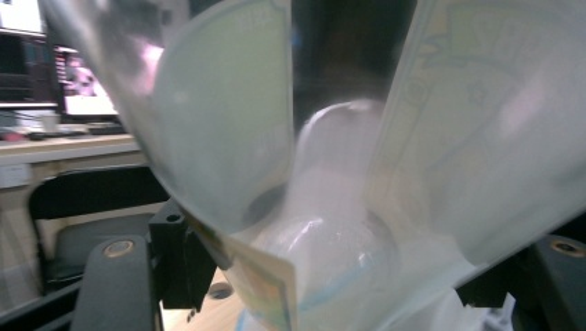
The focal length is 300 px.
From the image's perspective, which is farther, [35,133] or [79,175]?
[35,133]

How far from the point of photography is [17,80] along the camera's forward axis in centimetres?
132.3

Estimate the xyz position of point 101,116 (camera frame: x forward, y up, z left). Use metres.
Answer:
(1.591, 0.259, 1.018)

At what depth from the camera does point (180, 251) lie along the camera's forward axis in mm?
71

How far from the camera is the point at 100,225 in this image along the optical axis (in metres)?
1.222

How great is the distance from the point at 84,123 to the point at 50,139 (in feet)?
0.956

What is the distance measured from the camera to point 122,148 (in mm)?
1453

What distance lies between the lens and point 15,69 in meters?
1.313

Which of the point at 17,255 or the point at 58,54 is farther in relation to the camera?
the point at 58,54

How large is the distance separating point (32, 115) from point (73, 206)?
0.811 meters

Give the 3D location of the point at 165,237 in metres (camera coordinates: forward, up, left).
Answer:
(0.070, -0.017, 0.030)

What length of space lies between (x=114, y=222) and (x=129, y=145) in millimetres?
408

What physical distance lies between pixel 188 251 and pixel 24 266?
5.197ft

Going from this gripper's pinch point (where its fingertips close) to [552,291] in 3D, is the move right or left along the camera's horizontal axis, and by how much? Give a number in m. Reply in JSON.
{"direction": "right", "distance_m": 0.036}

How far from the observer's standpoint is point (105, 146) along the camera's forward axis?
1388mm

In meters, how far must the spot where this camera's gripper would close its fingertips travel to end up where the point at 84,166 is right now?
1.560

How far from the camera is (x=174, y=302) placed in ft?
0.240

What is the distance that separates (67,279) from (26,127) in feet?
2.887

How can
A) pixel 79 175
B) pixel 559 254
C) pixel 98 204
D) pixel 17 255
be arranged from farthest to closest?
1. pixel 17 255
2. pixel 98 204
3. pixel 79 175
4. pixel 559 254

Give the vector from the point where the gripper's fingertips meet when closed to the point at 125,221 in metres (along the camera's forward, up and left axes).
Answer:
(1.162, -0.236, 0.724)

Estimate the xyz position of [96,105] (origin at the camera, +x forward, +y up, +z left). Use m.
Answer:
(1.553, 0.311, 1.023)

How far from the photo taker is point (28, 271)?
1208 mm

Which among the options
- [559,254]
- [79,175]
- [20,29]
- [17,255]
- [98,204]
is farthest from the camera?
[20,29]

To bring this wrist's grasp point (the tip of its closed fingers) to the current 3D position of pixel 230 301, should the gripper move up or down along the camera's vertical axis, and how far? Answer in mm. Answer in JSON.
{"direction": "down", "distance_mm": 239}

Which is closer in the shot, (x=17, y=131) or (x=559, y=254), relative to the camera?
(x=559, y=254)

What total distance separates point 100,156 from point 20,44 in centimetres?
57.7

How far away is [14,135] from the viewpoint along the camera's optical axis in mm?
1297
